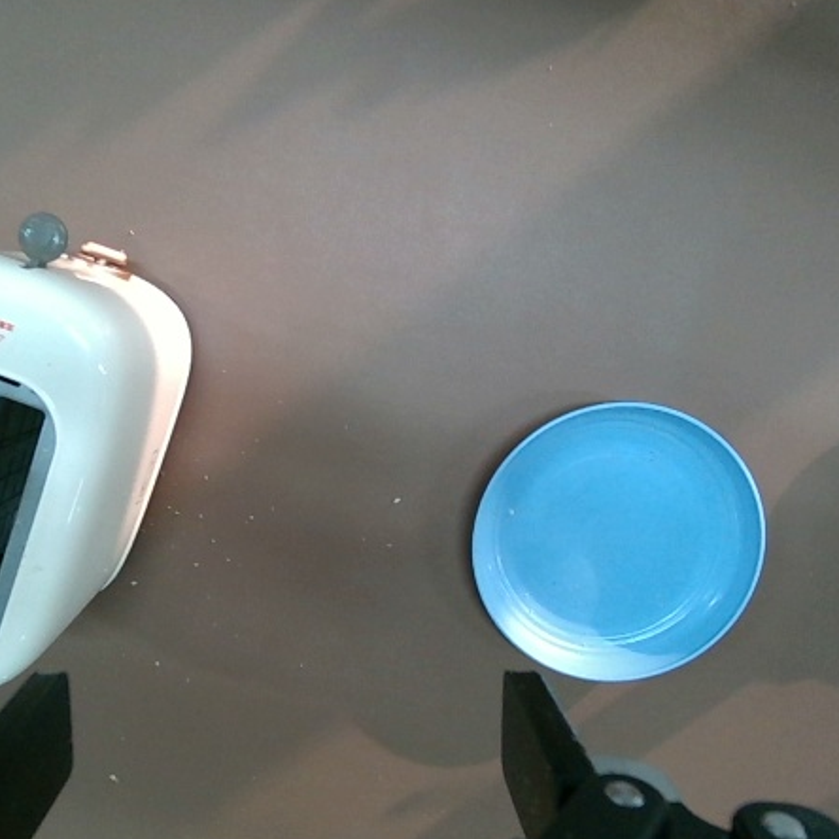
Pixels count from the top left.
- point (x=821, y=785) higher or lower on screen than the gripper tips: Lower.
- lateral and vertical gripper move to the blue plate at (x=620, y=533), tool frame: Right: 8.4 in / down: 2.2 in.
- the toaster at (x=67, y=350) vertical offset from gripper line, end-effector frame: Up: 2.9 in.
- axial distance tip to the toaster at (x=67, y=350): 7.3 in.
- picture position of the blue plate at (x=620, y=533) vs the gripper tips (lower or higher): Higher.
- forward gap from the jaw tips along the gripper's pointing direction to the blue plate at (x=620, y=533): 13.8 in.
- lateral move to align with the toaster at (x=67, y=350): Left: 4.5 in.
